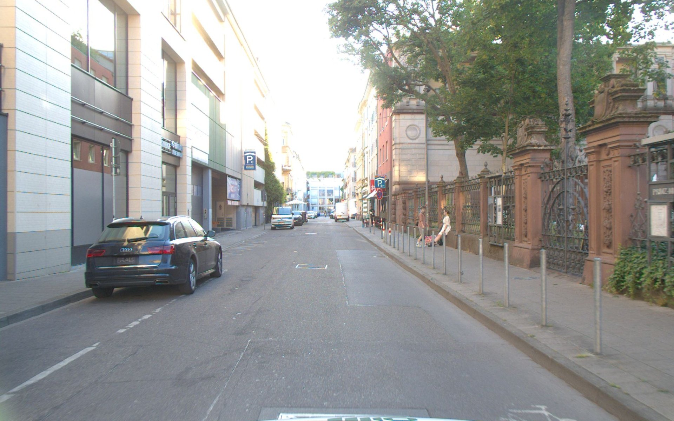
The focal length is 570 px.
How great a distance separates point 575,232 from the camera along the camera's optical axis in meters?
11.8

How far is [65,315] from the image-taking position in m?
9.05

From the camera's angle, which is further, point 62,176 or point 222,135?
point 222,135

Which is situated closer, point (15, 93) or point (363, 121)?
point (15, 93)

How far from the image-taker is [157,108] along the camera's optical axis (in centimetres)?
2240

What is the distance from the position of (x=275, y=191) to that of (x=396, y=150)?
27382 mm

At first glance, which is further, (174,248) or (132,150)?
(132,150)

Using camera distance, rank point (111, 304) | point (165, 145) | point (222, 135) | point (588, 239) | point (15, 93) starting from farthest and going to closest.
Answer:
1. point (222, 135)
2. point (165, 145)
3. point (15, 93)
4. point (588, 239)
5. point (111, 304)

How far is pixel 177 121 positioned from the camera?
89.0 feet

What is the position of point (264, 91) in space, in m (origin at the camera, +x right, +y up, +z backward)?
(-8.80, 12.43, -63.90)

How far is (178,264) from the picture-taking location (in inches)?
401

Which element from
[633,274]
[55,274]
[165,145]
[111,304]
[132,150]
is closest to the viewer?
[633,274]

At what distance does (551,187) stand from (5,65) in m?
12.4

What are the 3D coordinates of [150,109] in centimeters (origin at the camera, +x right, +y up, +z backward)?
(-733, 356, -2163)

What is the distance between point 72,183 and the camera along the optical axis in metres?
15.0

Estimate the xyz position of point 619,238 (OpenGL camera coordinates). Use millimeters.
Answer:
(4674, -503, -9555)

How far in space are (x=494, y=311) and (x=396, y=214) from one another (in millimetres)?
31876

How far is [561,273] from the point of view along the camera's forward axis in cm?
1223

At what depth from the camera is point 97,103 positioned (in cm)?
1750

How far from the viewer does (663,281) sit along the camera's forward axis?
821cm

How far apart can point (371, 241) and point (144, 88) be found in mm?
14429

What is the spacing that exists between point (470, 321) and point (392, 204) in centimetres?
3352

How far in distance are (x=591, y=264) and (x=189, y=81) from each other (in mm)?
22000
